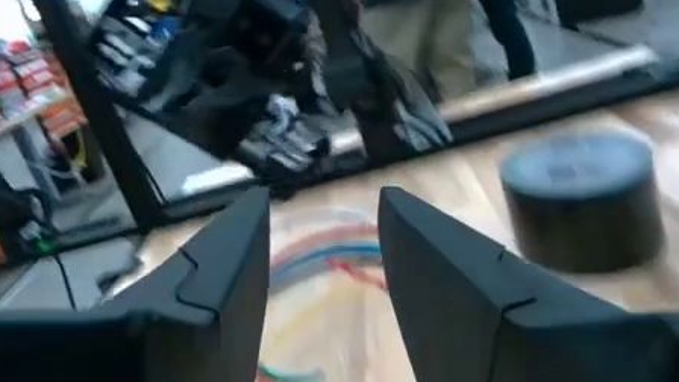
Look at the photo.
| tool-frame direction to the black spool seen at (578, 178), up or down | Down. |
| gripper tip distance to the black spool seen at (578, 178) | 32.2 centimetres. |
